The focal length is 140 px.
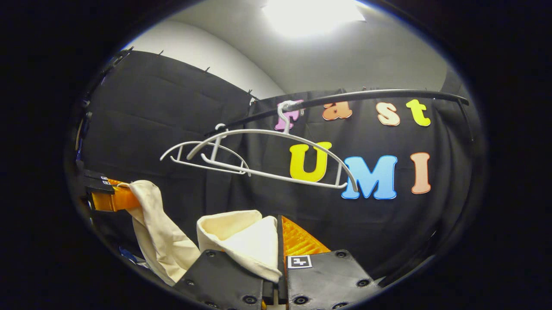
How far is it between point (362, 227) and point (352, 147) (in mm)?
576

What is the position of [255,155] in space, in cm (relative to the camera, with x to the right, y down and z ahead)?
(-17.9, -2.5, 111.1)

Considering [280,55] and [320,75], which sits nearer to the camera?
[280,55]

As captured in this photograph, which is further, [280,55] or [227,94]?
[280,55]

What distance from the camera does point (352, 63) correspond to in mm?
1526

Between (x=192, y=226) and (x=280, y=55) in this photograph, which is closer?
(x=192, y=226)

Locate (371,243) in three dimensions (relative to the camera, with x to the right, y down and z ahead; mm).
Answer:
(569, 583, 537)

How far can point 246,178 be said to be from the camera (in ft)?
3.437

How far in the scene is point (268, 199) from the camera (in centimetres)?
93.1

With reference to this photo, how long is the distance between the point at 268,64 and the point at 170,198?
8.993 ft

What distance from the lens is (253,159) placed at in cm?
109.8

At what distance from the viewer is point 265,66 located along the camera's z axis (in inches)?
82.78

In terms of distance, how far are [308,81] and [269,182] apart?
2.515 meters

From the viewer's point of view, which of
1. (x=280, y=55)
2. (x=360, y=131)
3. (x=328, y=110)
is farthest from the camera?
(x=280, y=55)

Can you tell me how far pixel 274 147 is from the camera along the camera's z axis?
1076 mm

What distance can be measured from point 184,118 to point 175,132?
0.141 metres

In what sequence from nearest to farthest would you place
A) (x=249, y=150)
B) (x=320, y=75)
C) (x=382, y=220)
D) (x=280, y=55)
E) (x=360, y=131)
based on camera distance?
(x=382, y=220)
(x=360, y=131)
(x=249, y=150)
(x=280, y=55)
(x=320, y=75)

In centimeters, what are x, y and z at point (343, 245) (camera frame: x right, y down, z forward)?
(41.1, 60.9, 61.6)

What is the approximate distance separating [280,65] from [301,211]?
264.9 centimetres

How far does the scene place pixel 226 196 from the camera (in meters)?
1.016

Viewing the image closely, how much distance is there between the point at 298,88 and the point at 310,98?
2.007m

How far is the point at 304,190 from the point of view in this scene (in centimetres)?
86.2

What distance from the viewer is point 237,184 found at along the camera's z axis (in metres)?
1.060
